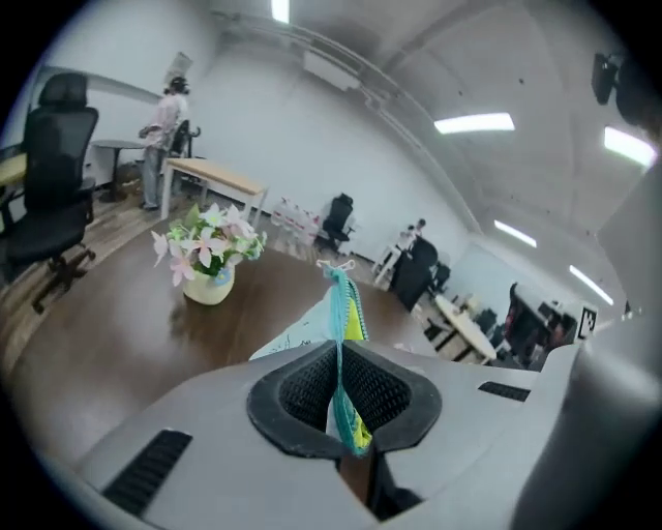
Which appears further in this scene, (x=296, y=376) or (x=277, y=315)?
(x=277, y=315)

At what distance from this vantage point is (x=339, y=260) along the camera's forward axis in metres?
3.201

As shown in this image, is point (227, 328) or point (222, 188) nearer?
point (227, 328)

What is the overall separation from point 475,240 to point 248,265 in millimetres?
6406

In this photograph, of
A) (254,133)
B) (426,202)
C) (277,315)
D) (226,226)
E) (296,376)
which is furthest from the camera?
(426,202)

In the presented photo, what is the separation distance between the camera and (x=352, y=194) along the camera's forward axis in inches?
125.53

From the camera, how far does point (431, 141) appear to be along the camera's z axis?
262.2 centimetres

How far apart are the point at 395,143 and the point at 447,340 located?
12.083ft

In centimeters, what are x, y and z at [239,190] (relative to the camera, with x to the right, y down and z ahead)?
(-86.0, -65.0, 120.2)

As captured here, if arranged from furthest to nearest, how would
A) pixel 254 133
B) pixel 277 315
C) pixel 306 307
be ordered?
pixel 254 133 > pixel 306 307 > pixel 277 315

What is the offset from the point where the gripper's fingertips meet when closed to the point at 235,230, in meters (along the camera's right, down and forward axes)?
(-0.202, -0.118, 0.159)

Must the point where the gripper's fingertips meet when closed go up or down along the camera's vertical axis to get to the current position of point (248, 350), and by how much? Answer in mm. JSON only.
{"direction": "down", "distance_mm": 117}

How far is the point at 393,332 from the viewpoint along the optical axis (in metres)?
0.577

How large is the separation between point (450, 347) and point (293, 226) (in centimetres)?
405.3

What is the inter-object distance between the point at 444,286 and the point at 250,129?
6648mm

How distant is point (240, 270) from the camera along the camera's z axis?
423 millimetres

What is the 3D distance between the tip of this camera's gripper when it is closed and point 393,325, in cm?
60.3

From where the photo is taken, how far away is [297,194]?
2971 mm

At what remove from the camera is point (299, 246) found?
269.1cm

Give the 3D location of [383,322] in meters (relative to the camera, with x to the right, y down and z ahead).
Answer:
(0.192, 0.239, 0.600)

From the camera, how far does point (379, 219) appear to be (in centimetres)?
360.3

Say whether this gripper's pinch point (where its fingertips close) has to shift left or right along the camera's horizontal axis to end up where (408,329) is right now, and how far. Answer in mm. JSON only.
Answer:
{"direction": "right", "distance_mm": 322}

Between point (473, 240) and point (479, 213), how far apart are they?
1007mm

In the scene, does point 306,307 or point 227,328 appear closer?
point 227,328

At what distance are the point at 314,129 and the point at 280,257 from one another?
307.0 centimetres

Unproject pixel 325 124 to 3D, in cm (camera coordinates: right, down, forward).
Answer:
(-19.9, -261.4, 238.1)

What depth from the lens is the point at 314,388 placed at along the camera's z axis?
69 millimetres
